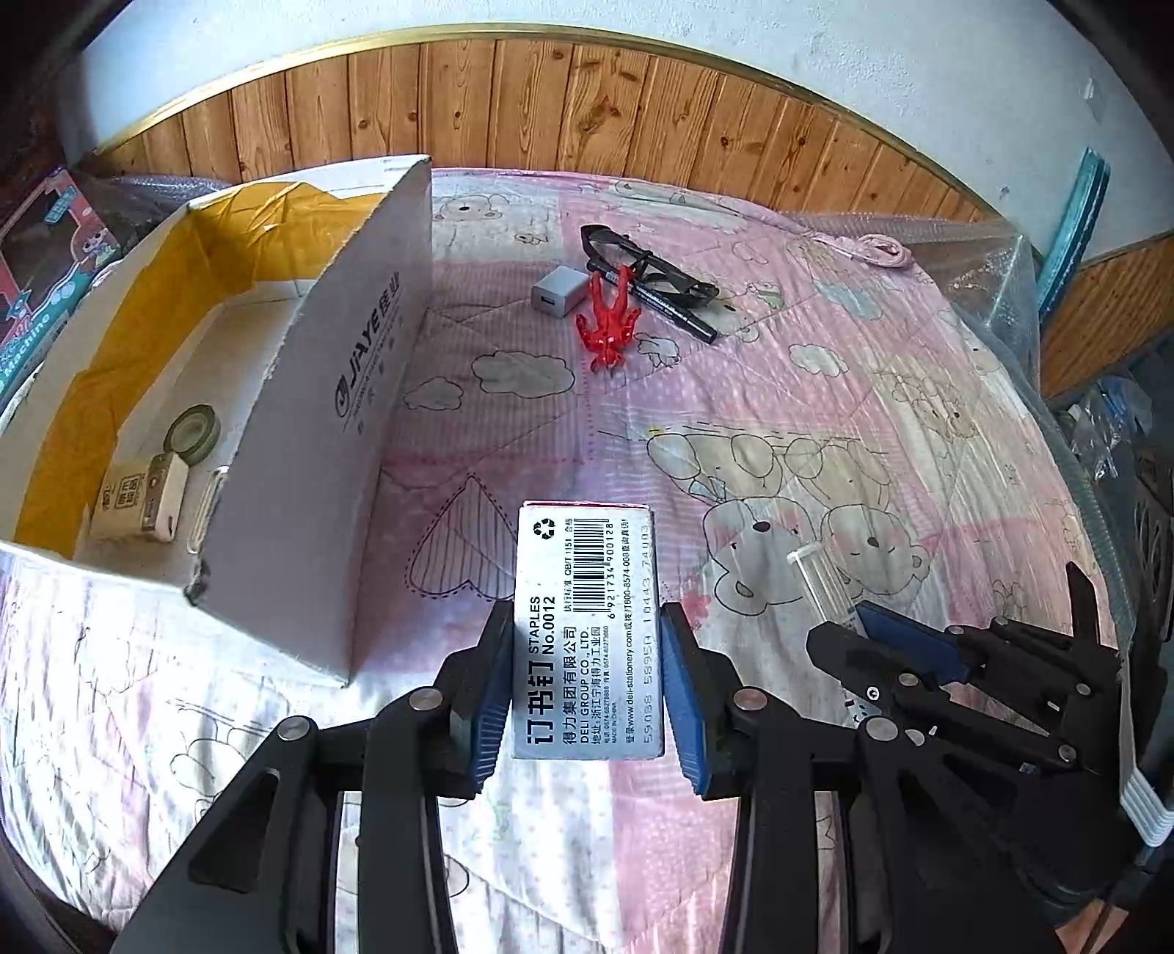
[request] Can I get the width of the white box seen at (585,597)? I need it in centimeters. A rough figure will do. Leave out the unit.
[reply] 4
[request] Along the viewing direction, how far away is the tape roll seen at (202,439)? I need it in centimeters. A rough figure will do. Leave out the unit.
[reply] 21
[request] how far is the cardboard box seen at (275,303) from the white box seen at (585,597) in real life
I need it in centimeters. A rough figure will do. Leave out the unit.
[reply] 39
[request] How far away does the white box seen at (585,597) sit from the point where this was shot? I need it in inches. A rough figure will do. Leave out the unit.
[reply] 5
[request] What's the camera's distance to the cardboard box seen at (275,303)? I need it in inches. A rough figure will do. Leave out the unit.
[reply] 12
